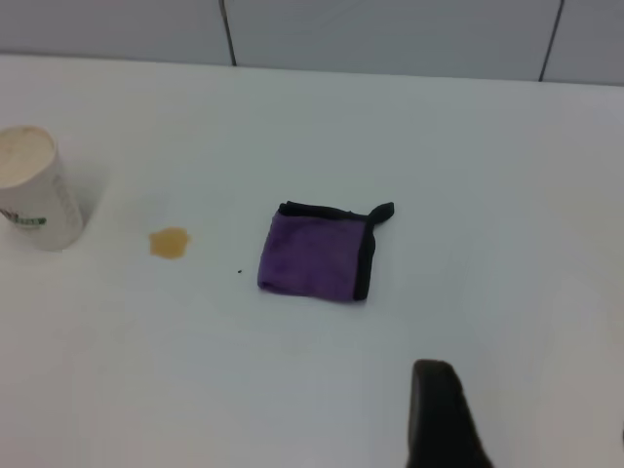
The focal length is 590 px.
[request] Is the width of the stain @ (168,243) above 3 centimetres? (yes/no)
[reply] Yes
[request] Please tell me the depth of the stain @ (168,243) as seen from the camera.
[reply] 63.7 centimetres
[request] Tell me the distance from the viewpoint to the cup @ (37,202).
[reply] 57.0 centimetres
